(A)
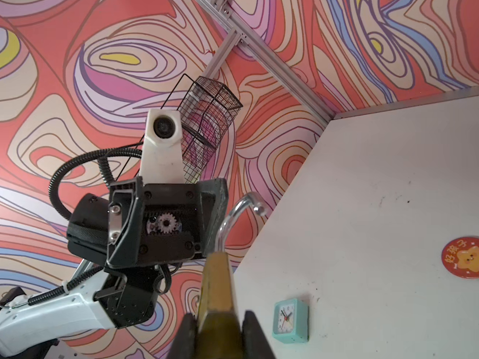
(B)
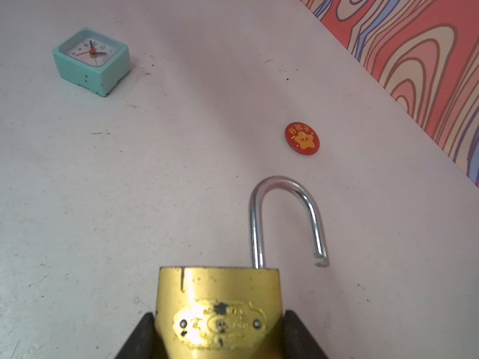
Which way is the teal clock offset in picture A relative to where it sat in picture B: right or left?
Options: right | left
right
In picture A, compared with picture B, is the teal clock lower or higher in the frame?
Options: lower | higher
lower
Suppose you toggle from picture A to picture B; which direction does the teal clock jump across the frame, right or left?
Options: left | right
left
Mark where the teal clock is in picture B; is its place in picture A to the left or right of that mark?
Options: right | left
right
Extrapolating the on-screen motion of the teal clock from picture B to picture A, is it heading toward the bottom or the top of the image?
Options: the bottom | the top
the bottom
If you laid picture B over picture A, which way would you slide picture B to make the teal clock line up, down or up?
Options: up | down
down
